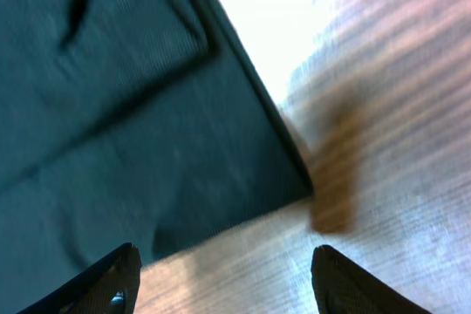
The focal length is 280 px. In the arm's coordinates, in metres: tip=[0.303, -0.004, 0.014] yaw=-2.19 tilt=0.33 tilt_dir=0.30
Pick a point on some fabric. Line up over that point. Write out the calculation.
Fabric: at (118, 148)
Spot straight below the gripper: (240, 226)
Gap right in the image ≈ -0.057 m
Gap up in the image ≈ 0.030 m
Image right, in the arm's axes = (cos(yaw), sin(yaw)) = (cos(-2.19), sin(-2.19)) = (-0.580, -0.814)
Image up, in the arm's axes = (-sin(yaw), cos(yaw)) = (0.814, -0.580)
Move = gap right × image right + gap up × image up = -0.057 × (-0.580, -0.814) + 0.030 × (0.814, -0.580) = (0.057, 0.029) m
New position = tip + move = (0.303, -0.004) + (0.057, 0.029) = (0.360, 0.025) m
Distance to move = √(0.057² + 0.029²) = 0.064 m
Lined up before the move (within 0.02 m)? 0.064 ≥ 0.02, so no
